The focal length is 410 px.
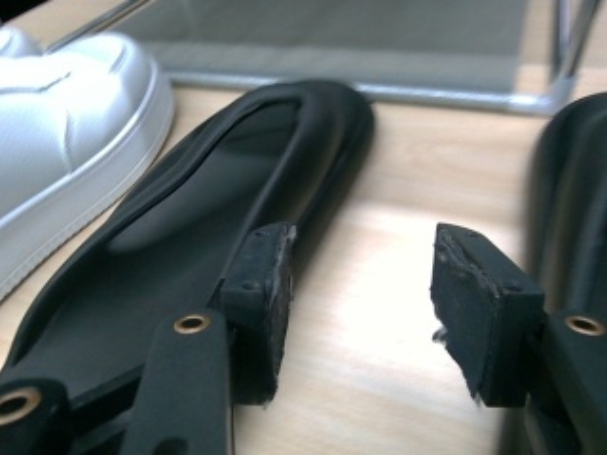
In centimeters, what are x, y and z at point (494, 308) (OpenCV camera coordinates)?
(3.3, 1.4, 7.0)

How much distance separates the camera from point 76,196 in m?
0.239

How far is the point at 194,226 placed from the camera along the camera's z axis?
8.03 inches

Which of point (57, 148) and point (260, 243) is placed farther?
point (57, 148)

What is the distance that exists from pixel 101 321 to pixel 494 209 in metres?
0.194

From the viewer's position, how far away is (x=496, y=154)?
0.762 feet

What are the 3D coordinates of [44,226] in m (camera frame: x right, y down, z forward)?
(-0.138, -0.001, 0.228)

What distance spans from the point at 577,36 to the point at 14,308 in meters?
0.325

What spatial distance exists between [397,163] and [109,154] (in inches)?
6.75

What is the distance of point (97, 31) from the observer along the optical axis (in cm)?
47.2

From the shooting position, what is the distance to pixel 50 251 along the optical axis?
0.235 m

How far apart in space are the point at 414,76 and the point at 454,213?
13.1 centimetres

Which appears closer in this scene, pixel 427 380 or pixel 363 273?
pixel 427 380

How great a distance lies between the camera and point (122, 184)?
262 millimetres

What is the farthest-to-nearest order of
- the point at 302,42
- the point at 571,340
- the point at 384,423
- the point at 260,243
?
1. the point at 302,42
2. the point at 384,423
3. the point at 260,243
4. the point at 571,340

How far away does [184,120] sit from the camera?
31.5 cm

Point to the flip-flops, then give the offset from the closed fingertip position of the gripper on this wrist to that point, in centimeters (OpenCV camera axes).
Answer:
[209, 190], offset (-6.3, -2.5, 10.2)

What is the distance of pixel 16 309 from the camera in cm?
21.5
